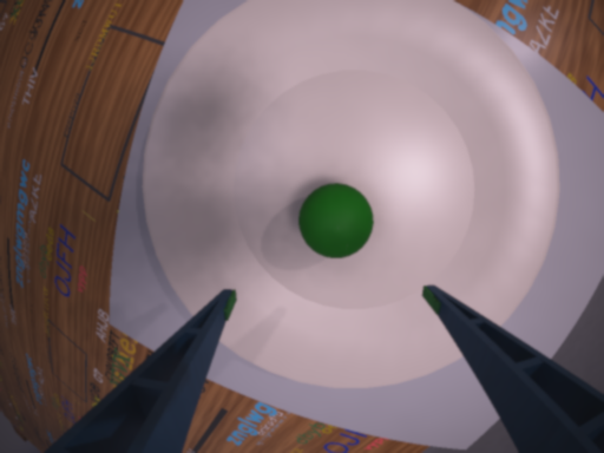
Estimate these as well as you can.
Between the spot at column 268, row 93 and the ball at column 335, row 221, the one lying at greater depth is the spot at column 268, row 93.
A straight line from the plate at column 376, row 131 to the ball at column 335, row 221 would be 6.3 centimetres long.
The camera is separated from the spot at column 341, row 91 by 15.7 centimetres.
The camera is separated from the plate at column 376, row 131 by 16.0 centimetres.
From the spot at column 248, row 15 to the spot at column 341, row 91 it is 7.0 centimetres.
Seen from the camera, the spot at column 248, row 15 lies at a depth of 13.4 centimetres.
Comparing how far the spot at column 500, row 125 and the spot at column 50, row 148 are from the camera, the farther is the spot at column 50, row 148.
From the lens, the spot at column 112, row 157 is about 19.0 centimetres away.
